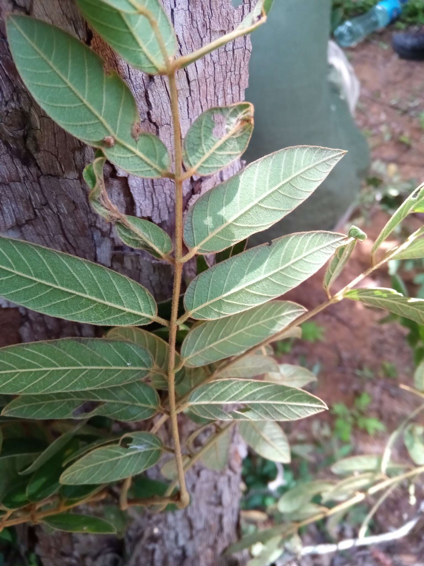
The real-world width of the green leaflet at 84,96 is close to 2.8 cm.
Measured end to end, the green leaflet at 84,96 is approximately 8.2 cm.
